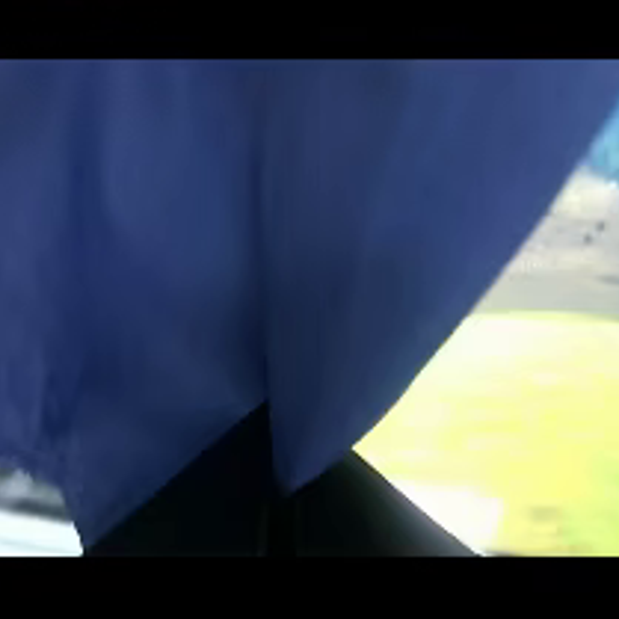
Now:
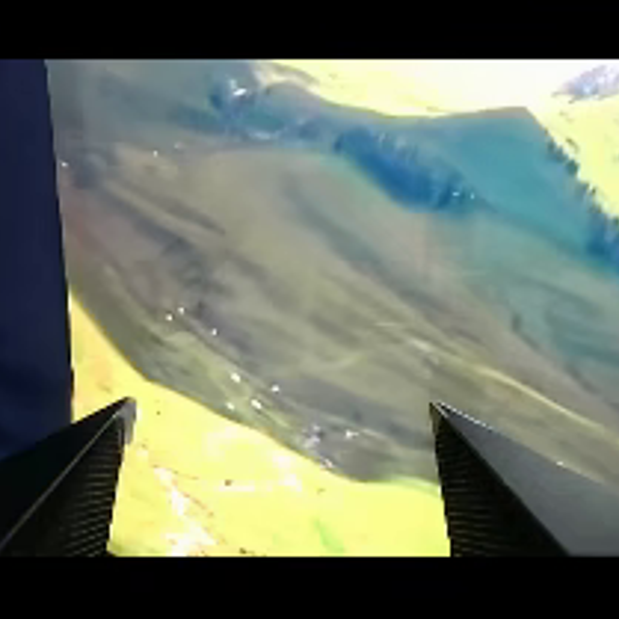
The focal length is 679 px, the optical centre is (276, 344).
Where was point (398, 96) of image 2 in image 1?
out of view
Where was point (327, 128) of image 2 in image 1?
out of view
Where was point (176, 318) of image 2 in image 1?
out of view
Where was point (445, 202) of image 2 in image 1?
out of view
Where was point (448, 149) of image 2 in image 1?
out of view
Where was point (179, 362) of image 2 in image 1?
out of view
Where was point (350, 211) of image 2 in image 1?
out of view
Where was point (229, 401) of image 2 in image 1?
out of view
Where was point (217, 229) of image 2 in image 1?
out of view
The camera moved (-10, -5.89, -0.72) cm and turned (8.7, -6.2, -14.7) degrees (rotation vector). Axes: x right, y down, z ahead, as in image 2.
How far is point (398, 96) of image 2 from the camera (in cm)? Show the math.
In image 1: out of view, so can't triangulate
Depth by eye: about 33.4 cm
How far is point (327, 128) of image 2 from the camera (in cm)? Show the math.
In image 1: out of view, so can't triangulate
Depth by eye: about 34.4 cm
